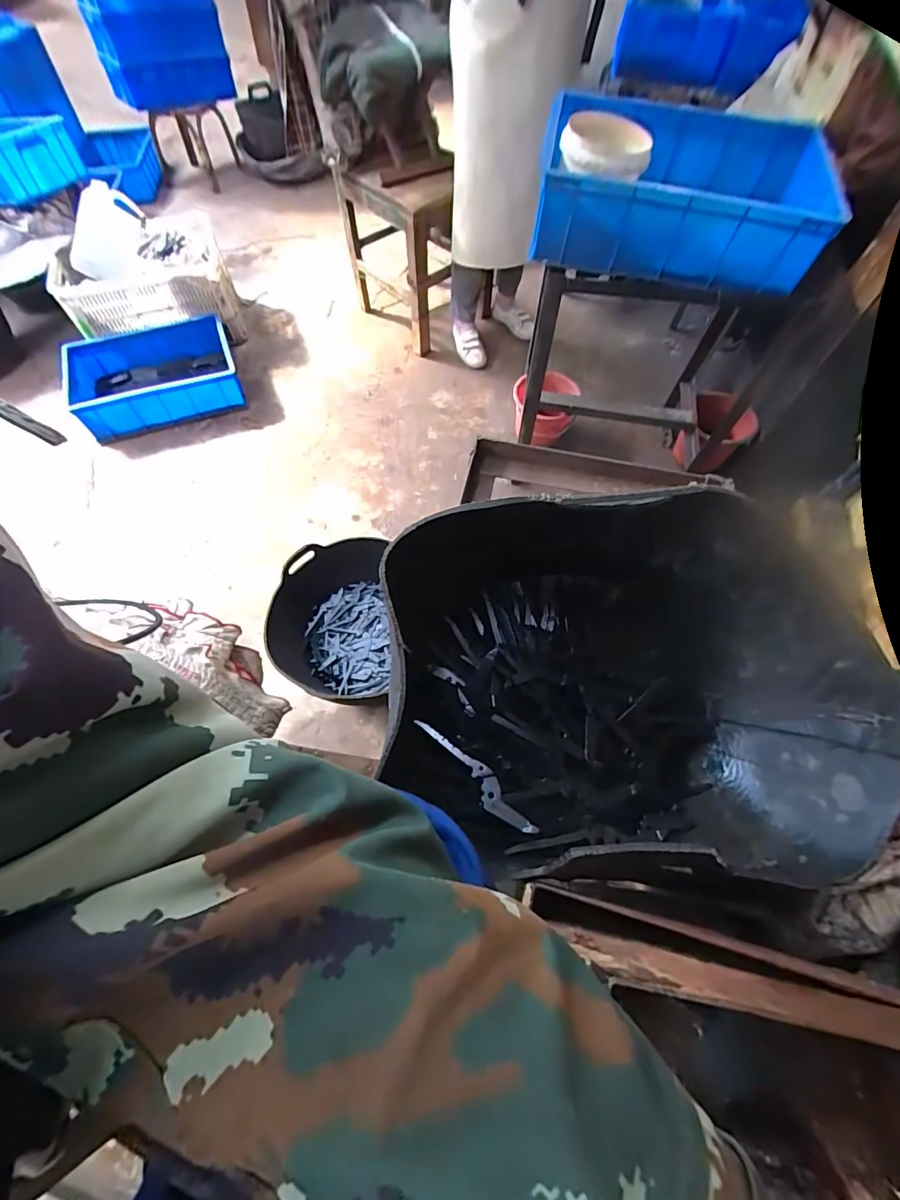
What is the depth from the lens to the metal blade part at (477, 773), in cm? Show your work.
Edge pixels: (416, 719), (538, 832)
Actual size across the line of sight: about 16.0 cm
Size in pixels = sqrt((538 - 416)^2 + (832 - 719)^2) = 166 px
Focal length: about 460 px
Depth = focal length * actual size / size in pixels = 460 * 16.0 / 166 = 44.3 cm
